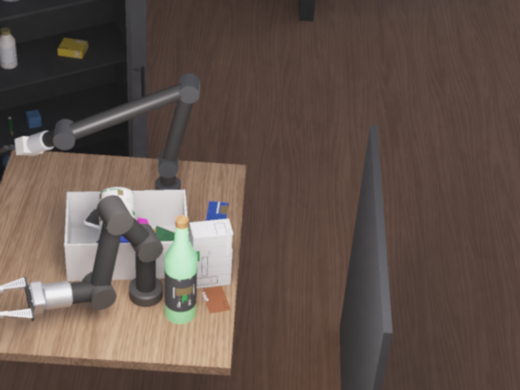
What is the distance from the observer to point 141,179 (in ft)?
10.063

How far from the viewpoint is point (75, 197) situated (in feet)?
9.284

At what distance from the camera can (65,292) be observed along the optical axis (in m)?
2.543

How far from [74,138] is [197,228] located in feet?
1.266

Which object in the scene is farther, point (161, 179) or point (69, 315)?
point (161, 179)

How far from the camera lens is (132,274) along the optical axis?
2.754 m

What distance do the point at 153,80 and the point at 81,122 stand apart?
186.1 centimetres

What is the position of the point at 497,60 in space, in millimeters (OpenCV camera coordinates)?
(1042, -590, 4855)

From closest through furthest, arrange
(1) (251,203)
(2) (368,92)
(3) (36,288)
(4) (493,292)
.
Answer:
(3) (36,288)
(4) (493,292)
(1) (251,203)
(2) (368,92)

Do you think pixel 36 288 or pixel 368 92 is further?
pixel 368 92

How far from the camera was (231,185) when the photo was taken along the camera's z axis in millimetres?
3068

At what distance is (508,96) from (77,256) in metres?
2.515

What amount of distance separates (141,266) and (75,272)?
0.204 meters

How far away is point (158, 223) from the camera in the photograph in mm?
2914

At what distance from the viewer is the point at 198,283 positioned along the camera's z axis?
9.006 feet

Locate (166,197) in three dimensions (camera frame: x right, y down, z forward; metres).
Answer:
(-0.240, 0.005, 2.859)

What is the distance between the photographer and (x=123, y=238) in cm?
268.3
